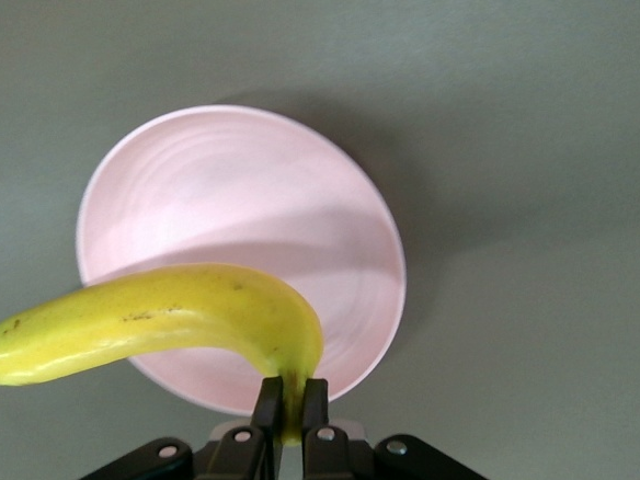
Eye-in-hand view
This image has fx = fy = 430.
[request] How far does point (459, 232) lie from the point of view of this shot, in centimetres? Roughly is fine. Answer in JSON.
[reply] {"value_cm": 25}
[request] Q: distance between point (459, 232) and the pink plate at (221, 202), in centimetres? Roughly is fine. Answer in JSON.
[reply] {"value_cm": 14}
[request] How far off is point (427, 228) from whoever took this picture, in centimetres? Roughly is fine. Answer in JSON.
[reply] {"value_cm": 25}
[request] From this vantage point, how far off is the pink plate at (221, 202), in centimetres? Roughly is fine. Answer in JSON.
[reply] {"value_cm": 25}
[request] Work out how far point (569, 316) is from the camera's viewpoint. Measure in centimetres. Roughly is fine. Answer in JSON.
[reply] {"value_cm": 25}
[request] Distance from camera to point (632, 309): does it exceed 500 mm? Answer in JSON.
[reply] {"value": false}
